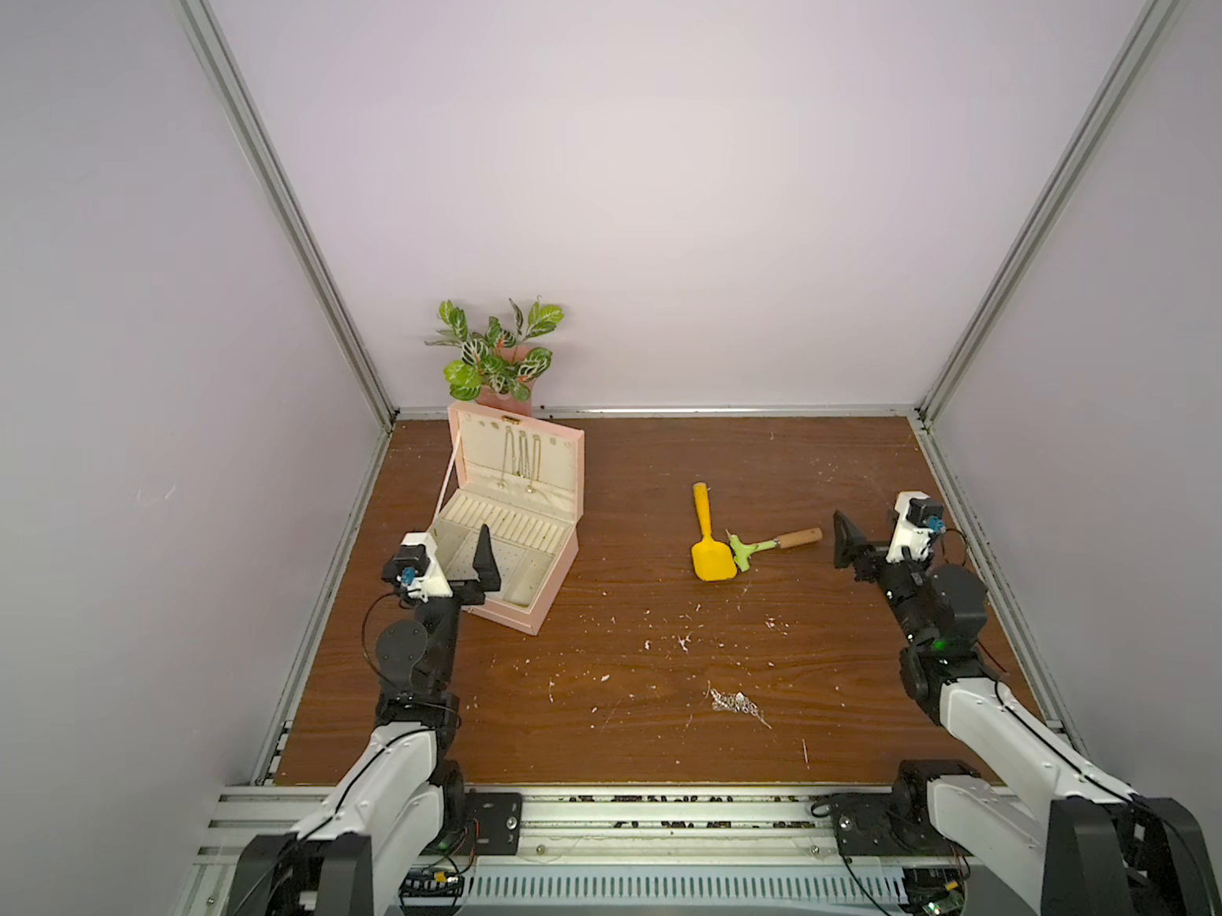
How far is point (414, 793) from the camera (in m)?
0.618
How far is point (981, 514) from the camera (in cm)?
111.0
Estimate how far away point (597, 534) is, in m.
1.048
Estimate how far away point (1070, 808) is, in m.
0.426
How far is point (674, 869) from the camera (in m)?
0.724
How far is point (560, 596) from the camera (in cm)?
97.3
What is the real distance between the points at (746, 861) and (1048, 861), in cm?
39.1
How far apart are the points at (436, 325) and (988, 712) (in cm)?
95.3
